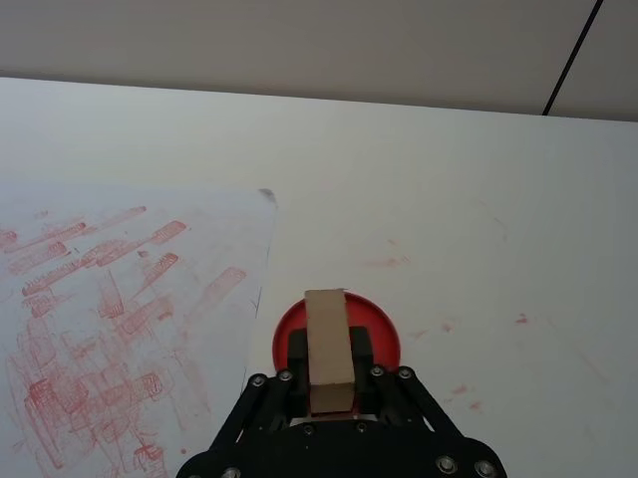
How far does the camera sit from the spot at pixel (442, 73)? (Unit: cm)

Around 32.6 centimetres.

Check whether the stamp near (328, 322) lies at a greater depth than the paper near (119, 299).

No

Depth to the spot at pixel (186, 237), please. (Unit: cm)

That's 25.1 centimetres.

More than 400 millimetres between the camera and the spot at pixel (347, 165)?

No

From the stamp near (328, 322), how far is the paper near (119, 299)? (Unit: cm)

The distance is about 13.0 centimetres.

